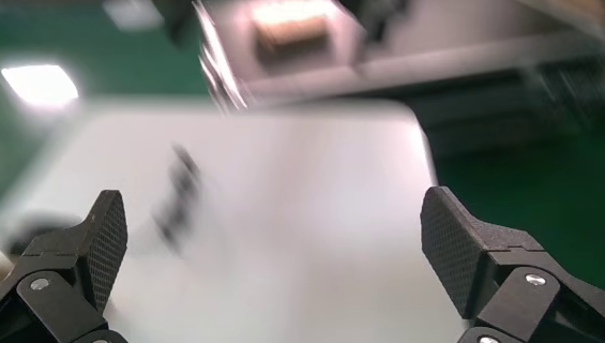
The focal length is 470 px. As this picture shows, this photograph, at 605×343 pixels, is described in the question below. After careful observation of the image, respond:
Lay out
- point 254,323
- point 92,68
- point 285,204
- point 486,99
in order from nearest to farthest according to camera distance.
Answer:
point 254,323 → point 285,204 → point 486,99 → point 92,68

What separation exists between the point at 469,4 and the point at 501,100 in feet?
1.47

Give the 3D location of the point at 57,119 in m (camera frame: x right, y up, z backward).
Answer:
(-1.188, 0.253, -2.127)

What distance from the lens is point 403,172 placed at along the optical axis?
2.209 feet

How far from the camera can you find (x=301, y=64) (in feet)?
4.82

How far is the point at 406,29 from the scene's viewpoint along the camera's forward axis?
1.72 meters

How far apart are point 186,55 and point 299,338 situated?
254.4 cm

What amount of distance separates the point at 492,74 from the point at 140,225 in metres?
1.46

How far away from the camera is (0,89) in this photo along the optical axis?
2274 mm

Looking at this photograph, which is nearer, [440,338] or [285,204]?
[440,338]

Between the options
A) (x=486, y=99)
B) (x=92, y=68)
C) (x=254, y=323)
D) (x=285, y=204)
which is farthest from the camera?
(x=92, y=68)

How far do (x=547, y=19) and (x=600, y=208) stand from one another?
2.459 feet

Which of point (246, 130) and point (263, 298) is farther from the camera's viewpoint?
point (246, 130)

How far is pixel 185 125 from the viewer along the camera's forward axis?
2.415 ft

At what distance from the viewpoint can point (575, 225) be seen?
185.0 cm

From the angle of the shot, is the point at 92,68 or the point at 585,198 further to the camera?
the point at 92,68

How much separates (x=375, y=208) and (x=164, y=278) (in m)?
0.28

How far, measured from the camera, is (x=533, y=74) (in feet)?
5.87

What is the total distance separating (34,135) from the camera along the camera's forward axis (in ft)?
6.60

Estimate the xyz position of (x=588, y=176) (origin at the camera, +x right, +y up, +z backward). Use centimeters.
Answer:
(116.7, -2.1, -207.6)

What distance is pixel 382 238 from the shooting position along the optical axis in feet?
1.91

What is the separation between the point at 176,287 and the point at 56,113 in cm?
202.0

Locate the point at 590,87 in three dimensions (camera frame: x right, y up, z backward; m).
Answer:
(1.090, 0.321, -1.931)
